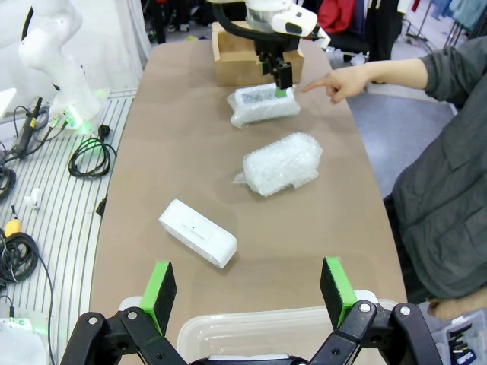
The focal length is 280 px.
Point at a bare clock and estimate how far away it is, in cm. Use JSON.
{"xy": [198, 233], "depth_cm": 43.9}
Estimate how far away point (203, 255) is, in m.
0.472
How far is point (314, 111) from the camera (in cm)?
69.8
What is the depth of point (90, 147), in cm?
78.0
